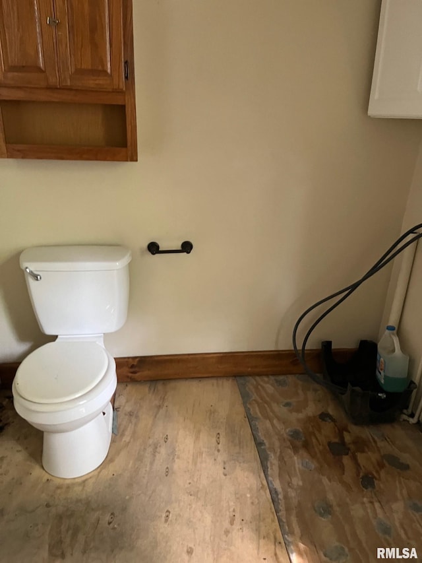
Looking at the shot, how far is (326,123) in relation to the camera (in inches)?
74.7

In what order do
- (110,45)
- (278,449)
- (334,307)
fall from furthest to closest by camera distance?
1. (334,307)
2. (278,449)
3. (110,45)

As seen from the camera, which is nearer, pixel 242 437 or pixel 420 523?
pixel 420 523

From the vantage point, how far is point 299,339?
231cm

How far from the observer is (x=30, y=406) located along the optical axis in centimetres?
146

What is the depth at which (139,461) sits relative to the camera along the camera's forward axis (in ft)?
5.77

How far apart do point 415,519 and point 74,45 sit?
6.86 ft

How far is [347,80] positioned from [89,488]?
78.2 inches

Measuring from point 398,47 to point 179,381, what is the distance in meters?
1.78

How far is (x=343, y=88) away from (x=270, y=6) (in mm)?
453

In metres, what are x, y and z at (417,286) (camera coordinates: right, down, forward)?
(0.98, 0.02, 2.01)

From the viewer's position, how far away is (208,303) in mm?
2154

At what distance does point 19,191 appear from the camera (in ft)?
5.99

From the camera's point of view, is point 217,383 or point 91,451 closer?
point 91,451

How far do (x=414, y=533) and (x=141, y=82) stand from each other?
78.3 inches

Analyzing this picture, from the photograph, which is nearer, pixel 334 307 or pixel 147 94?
pixel 147 94

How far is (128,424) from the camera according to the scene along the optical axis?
195cm

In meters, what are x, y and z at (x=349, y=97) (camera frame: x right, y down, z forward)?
(0.61, -0.81, 1.87)

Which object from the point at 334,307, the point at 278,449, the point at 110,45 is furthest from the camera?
the point at 334,307

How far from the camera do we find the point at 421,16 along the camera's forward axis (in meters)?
1.47

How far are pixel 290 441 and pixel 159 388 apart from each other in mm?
713

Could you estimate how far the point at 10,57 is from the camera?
1.48 metres

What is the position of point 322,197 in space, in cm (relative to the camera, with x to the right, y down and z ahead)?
(53, -40, 202)
